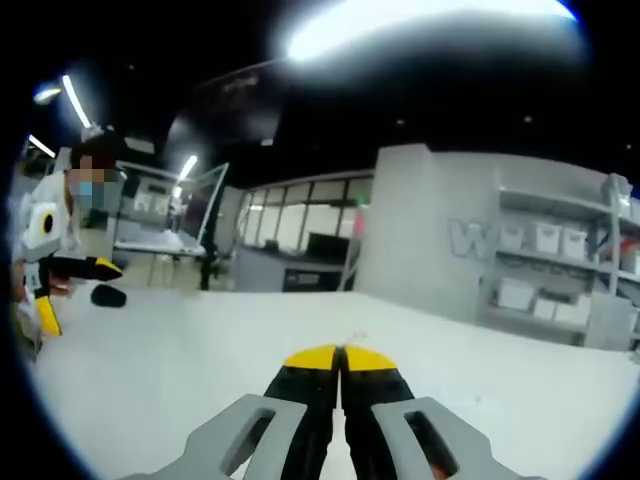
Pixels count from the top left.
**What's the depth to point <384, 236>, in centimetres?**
270.2cm

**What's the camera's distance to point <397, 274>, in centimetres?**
247.4cm

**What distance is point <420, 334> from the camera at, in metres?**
0.599m

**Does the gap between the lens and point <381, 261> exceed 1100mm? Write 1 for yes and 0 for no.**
1

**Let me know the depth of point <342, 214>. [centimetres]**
389.1cm

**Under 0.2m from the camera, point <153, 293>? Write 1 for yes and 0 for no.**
0

